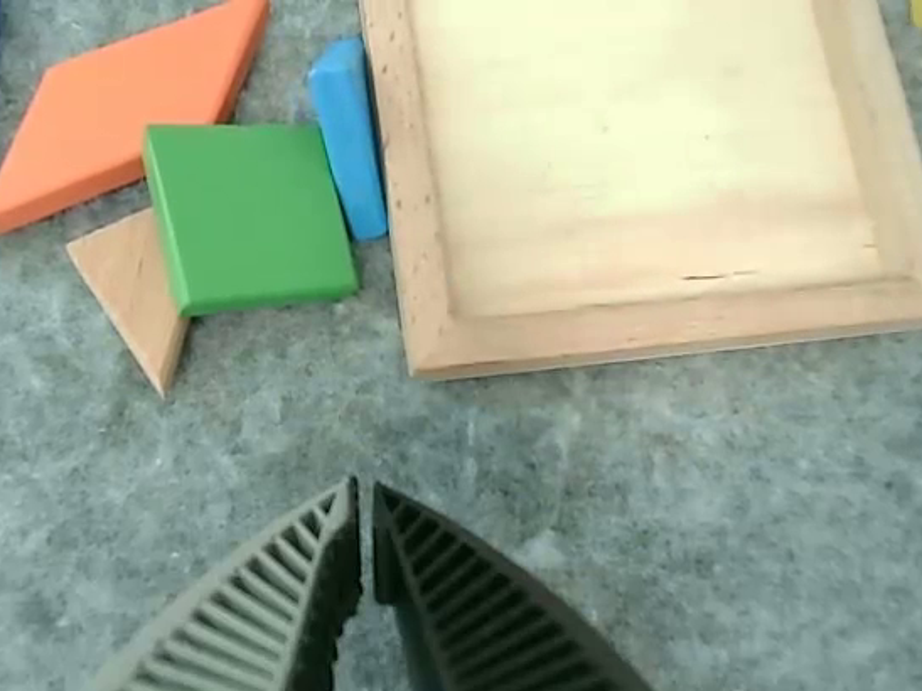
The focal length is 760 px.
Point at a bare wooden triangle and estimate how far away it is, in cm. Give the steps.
Location: (135, 295)
Edges: (107, 226), (173, 374)
Size in pixels = √((173 − 107)² + (374 − 226)²) = 162 px
Actual size ≈ 3.3 cm
Distance from the camera = focal length × actual size ÷ size in pixels = 760 × 3.3 ÷ 162 = 15.5 cm
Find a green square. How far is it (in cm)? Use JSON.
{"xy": [246, 218], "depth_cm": 15.2}
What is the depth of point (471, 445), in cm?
15.7
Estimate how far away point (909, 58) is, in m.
0.180
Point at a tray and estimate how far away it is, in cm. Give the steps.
Location: (422, 253)
Edges: (386, 192), (914, 135)
Size in pixels = √((914 − 386)² + (192 − 135)²) = 531 px
Actual size ≈ 11.7 cm
Distance from the camera = focal length × actual size ÷ size in pixels = 760 × 11.7 ÷ 531 = 16.7 cm
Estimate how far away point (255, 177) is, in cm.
15.4
